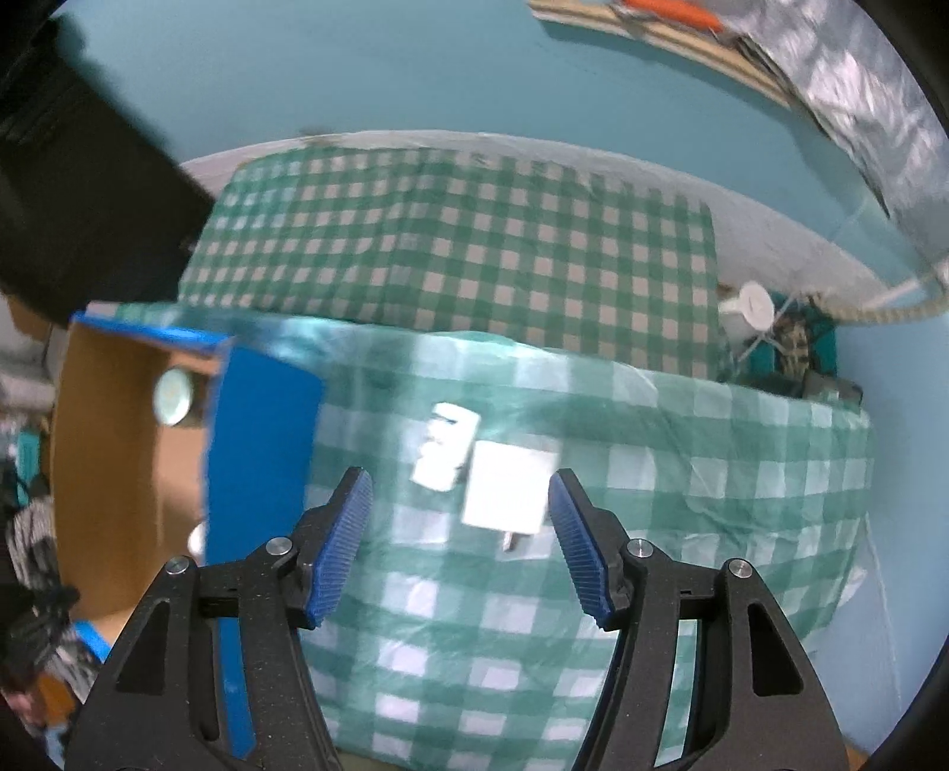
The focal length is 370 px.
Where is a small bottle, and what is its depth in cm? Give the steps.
Pixel: (445, 445)
Endpoints: (430, 489), (459, 407)
Apparent span = √((459 − 430)² + (489 − 407)²) = 87 px
Real span ≈ 5.1 cm
Distance from the camera = focal length × real span ÷ apparent span = 370 × 5.1 ÷ 87 = 21.7 cm
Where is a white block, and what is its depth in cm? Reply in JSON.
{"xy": [509, 488], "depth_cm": 20.0}
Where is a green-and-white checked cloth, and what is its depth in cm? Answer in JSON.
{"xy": [534, 622], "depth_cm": 20.9}
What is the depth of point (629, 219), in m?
0.59
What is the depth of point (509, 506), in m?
0.20
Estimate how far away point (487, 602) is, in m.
0.21
